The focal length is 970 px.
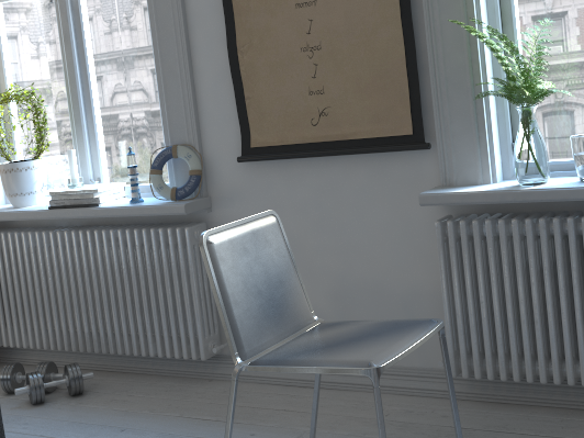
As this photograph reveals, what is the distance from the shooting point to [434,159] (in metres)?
3.45

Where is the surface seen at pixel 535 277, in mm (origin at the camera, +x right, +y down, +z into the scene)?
(775, 184, 3208)

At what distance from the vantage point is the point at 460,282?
3.37 meters

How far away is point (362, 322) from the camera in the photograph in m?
2.90

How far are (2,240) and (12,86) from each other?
71 centimetres

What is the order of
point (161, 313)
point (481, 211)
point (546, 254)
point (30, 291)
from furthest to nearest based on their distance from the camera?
point (30, 291) > point (161, 313) > point (481, 211) > point (546, 254)

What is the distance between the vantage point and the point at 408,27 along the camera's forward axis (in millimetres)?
3374

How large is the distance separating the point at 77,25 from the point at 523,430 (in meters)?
2.51

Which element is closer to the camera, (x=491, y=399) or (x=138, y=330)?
(x=491, y=399)

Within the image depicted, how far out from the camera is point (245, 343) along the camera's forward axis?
8.73 ft

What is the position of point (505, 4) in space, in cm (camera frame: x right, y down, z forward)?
(72, -73, 334)

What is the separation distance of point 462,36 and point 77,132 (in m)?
1.86

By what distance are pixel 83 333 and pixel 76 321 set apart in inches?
2.6

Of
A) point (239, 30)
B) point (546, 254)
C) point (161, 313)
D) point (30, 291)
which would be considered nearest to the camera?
point (546, 254)

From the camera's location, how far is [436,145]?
3.44m

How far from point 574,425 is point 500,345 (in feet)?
1.09

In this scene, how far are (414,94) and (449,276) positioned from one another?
634 millimetres

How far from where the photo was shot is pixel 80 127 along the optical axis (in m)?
4.31

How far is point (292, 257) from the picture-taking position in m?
2.99

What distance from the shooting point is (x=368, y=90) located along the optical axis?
11.4 ft

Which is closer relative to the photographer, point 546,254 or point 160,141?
point 546,254

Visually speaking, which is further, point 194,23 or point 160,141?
point 160,141

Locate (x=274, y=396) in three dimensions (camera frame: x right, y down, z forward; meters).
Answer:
(-0.07, 0.67, 3.73)
